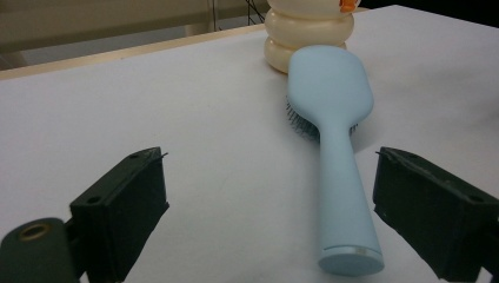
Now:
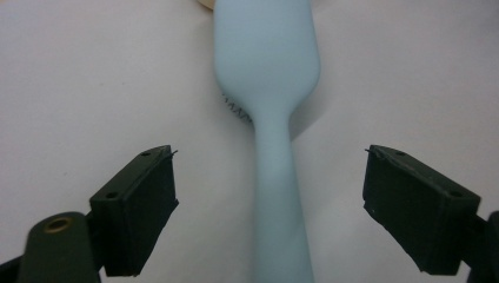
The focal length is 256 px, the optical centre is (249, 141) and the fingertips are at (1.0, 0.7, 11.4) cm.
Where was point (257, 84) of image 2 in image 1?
[324, 103]
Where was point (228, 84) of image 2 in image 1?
[299, 102]
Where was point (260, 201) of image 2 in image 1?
[325, 188]
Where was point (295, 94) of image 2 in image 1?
[354, 114]
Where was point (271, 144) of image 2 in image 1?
[337, 143]
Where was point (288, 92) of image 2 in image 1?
[350, 111]
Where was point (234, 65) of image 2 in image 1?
[306, 90]
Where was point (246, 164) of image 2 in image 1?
[308, 170]
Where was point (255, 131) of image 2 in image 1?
[320, 136]
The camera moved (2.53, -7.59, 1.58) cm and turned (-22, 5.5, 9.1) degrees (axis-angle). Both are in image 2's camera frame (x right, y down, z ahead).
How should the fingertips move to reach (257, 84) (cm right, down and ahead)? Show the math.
Match in image 1: (324, 103)
Lens distortion: small
With the camera's turn undone = (324, 103) rotated by (22, -5.5, -9.1) degrees = (291, -18)
Parallax in y = -18 - 84 = -102 px
Pixels from centre = -18 - 141 = -159 px
Depth = (focal length * move down - pixels from centre * move ahead) / parallax = (256 * (-7.59) - (-159) * 1.58) / (-102) = (-1943.04 - (-251.22)) / (-102) = -1691.82 / (-102) = 16.6 cm
Right of the camera = (x - centre x) * depth / focal length = (257 - 249) * 16.6 / 256 = 0.5 cm
Down from the camera = (y - centre y) * depth / focal length = (84 - 141) * 16.6 / 256 = -3.7 cm
From the fingertips = (right, down, depth) - fingertips = (0.5, -3.7, 16.6) - (1.0, 0.7, 11.4) = (-0.5, -4.4, 5.2) cm
Between the fingers? no
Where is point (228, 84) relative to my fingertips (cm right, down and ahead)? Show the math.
Match in image 1: (299, 102)
Lens distortion: small
With the camera's turn undone = (299, 102) rotated by (22, -5.5, -9.1) degrees = (263, -16)
Parallax in y = -16 - 84 = -100 px
Pixels from centre = -16 - 141 = -157 px
Depth = (focal length * move down - pixels from centre * move ahead) / parallax = (256 * (-7.59) - (-157) * 1.58) / (-100) = (-1943.04 - (-248.06)) / (-100) = -1694.98 / (-100) = 16.9 cm
Right of the camera = (x - centre x) * depth / focal length = (228 - 249) * 16.9 / 256 = -1.4 cm
Down from the camera = (y - centre y) * depth / focal length = (84 - 141) * 16.9 / 256 = -3.8 cm
From the fingertips = (right, down, depth) - fingertips = (-1.4, -3.8, 16.9) - (1.0, 0.7, 11.4) = (-2.4, -4.5, 5.5) cm
Between the fingers? no
